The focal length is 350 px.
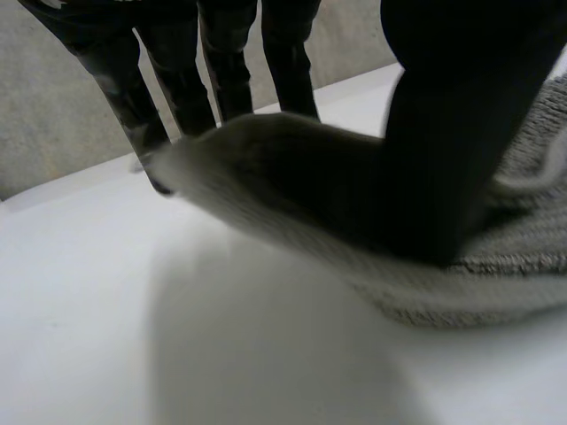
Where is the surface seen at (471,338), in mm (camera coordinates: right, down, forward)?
(116, 76, 213)

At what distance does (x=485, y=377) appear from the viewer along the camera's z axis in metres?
0.195

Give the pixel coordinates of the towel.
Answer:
[292,177]

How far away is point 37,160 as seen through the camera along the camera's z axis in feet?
1.810

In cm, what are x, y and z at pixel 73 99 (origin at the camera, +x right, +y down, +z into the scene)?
(-32.5, -17.9, 53.2)

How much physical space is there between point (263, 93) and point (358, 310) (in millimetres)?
464

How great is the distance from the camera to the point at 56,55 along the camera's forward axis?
0.505 metres

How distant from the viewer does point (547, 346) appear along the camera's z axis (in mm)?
203

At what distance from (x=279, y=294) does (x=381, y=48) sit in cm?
54.5

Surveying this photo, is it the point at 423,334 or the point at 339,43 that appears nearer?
the point at 423,334

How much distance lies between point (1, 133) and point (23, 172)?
0.064 meters

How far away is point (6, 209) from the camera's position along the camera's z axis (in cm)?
44.0

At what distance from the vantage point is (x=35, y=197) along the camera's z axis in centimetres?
50.9

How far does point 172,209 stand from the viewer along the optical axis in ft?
1.194

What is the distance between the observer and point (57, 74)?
0.514 m

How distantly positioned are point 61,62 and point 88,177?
0.174 m

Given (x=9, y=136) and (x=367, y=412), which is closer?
(x=367, y=412)
